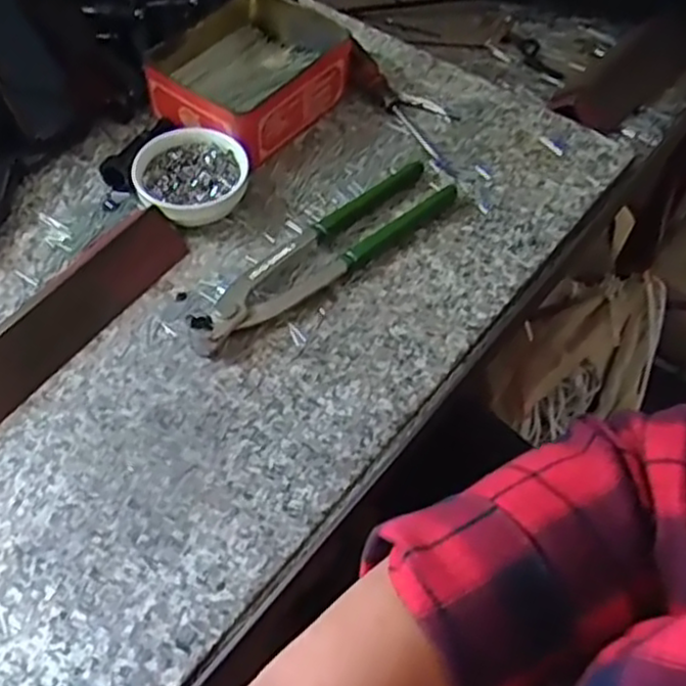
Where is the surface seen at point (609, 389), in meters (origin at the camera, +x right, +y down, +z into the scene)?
(0.332, 0.057, 0.968)

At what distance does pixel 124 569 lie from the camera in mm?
347

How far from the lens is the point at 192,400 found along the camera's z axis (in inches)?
15.87

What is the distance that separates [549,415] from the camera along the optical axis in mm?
994

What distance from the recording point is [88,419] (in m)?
0.391

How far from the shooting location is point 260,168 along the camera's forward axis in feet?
1.659

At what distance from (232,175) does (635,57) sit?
366 mm

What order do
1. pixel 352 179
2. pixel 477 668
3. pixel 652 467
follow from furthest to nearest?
pixel 352 179 → pixel 652 467 → pixel 477 668

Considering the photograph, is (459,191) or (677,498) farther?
(459,191)

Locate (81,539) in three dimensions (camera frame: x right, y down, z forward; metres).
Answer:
(-0.128, 0.096, 0.355)

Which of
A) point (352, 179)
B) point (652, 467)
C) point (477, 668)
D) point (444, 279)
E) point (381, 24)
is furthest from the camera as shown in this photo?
point (381, 24)

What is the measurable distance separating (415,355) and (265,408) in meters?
0.092

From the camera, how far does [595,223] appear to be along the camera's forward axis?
54.4 centimetres

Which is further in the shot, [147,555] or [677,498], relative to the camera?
[147,555]

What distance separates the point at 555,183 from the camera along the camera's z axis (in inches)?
20.29

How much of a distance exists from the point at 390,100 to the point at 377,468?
287 mm

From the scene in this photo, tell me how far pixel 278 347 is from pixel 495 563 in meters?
0.185

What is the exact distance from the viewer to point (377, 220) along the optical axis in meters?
0.489

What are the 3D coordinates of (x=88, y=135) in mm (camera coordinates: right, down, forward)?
(-186, -152, 528)

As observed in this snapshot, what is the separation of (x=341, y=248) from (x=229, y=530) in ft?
0.636

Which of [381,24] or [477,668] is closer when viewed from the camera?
[477,668]

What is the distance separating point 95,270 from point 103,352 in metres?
0.052

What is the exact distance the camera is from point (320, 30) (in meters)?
0.545
